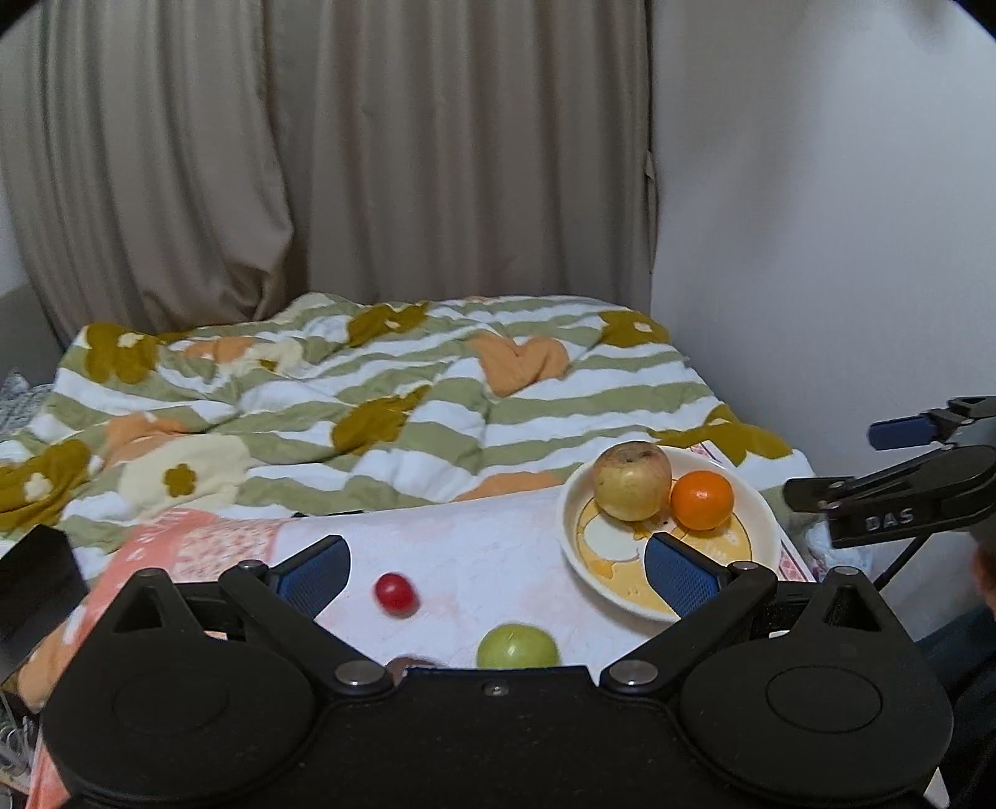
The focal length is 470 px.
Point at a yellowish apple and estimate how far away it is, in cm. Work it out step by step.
Location: (632, 479)
Edge pixels: (593, 490), (672, 473)
Size in the image = √((672 − 593)² + (490 − 473)²) = 81 px
Physical size ≈ 6.9 cm
Distance = focal length × physical size / size in the image = 470 × 6.9 / 81 = 40.0 cm
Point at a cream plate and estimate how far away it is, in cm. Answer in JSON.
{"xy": [762, 519], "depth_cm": 37.0}
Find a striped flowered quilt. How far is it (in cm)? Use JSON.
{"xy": [386, 398], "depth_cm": 90.6}
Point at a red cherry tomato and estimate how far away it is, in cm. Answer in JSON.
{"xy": [393, 593], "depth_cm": 33.0}
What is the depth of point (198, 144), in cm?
89.8
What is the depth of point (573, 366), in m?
1.003
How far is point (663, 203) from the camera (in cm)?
119.7
